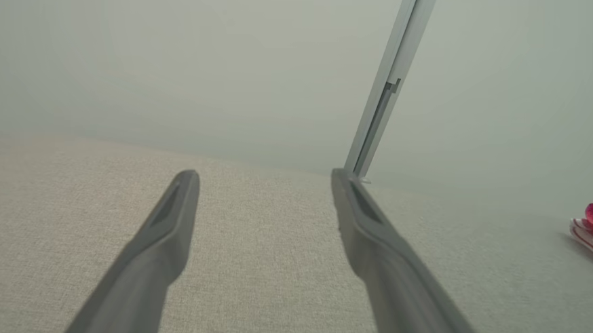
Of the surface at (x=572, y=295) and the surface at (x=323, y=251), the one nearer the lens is the surface at (x=323, y=251).
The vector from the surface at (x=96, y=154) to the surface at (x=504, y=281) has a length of 20 inches.
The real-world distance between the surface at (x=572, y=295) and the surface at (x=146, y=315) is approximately 19 inches.
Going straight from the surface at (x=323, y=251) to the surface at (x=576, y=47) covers 33 inches.
